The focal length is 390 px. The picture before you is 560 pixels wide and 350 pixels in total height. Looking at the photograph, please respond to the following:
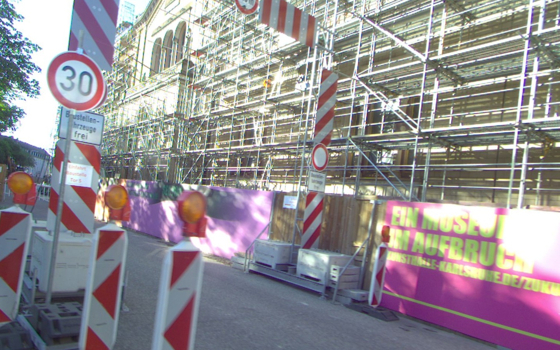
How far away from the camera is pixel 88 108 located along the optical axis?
406 cm

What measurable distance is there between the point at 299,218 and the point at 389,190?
22.0 ft

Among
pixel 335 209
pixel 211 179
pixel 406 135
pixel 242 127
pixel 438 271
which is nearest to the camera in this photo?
pixel 438 271

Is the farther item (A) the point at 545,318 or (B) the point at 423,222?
(B) the point at 423,222

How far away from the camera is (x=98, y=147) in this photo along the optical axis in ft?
17.3

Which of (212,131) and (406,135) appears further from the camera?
(212,131)

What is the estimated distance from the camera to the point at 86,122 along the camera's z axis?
15.7 feet

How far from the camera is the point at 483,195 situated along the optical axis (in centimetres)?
1262

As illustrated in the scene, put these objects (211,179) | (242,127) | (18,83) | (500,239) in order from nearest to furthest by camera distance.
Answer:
1. (500,239)
2. (18,83)
3. (211,179)
4. (242,127)

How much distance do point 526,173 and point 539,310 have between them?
5417mm

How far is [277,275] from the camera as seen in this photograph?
8.40 meters

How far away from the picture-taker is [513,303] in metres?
5.83

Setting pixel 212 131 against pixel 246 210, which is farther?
pixel 212 131

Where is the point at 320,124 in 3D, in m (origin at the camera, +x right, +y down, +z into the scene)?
(0.87, -1.06, 8.69)

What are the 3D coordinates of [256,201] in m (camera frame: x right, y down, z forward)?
(-0.65, 0.69, 10.39)

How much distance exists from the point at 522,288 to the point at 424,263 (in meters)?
1.49

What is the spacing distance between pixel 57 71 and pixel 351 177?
13.7m

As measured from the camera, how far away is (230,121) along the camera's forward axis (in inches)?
889

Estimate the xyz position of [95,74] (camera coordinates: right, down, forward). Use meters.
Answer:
(-2.00, -1.05, 4.10)

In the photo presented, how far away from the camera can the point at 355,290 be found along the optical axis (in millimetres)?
7375

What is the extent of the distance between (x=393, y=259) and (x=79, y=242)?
17.8 feet

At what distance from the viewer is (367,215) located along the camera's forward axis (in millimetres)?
8077

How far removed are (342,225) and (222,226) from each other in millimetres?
4000
